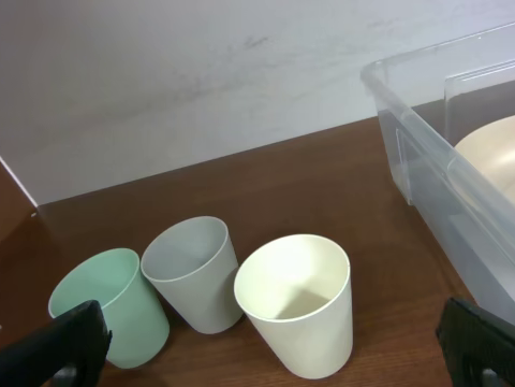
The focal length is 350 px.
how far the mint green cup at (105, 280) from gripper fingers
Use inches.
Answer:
The fingertips are 11.0 inches from the mint green cup at (105, 280).
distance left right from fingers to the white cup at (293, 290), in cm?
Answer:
My estimate is 1.3 centimeters right.
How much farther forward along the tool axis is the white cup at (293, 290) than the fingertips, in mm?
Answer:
143 millimeters along the approach axis.
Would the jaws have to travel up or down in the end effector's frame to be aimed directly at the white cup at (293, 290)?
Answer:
For pointing at the white cup at (293, 290), the required vertical shift in the gripper's own frame is down.
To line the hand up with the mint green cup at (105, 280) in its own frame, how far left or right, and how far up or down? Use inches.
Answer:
To center the mint green cup at (105, 280) on the tool axis, the gripper moves 6.2 inches left and 5.5 inches down.
